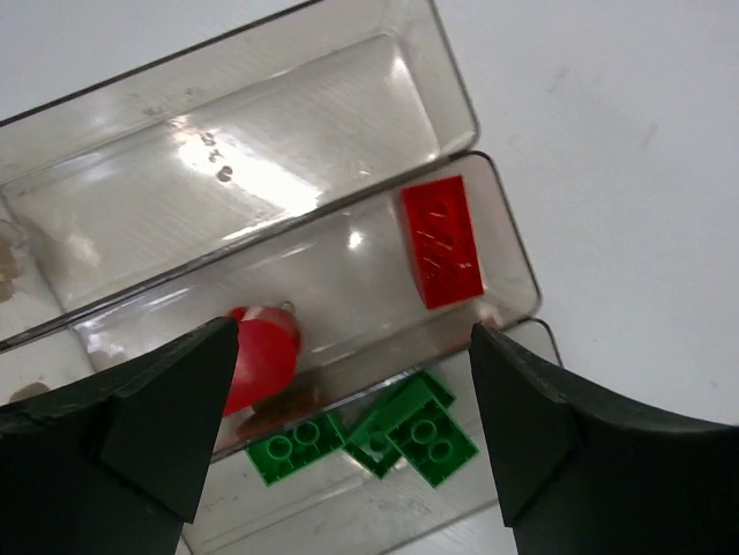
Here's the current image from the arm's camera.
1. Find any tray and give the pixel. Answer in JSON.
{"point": [231, 174]}
